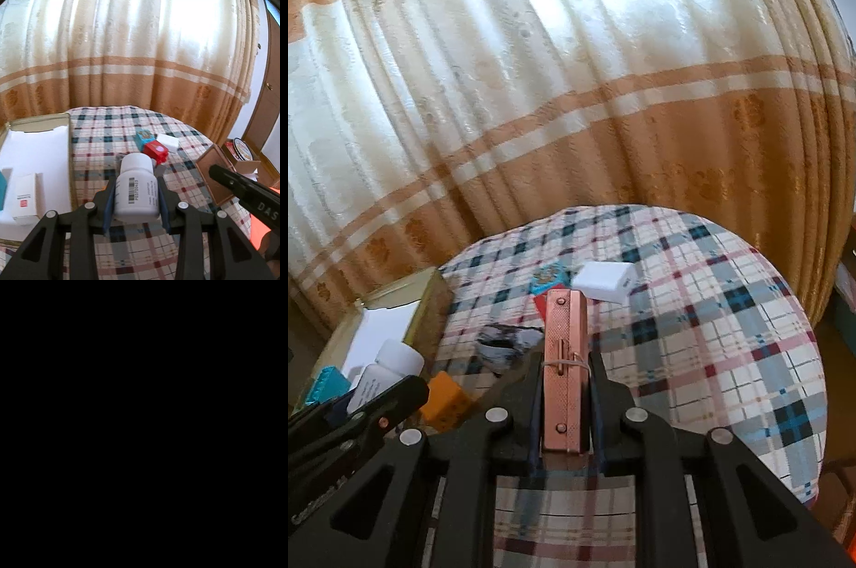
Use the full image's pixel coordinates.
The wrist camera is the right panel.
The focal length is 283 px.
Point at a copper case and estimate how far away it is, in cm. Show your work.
Location: (564, 375)
Edge pixels: (543, 371), (589, 372)
Span in pixels = √((589 − 543)² + (372 − 371)²) = 46 px
True span ≈ 1.7 cm
Distance from the camera = focal length × true span / span in pixels = 283 × 1.7 / 46 = 10.5 cm
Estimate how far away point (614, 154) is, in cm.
46.7
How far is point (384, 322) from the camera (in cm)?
39.4
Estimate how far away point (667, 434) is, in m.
0.07
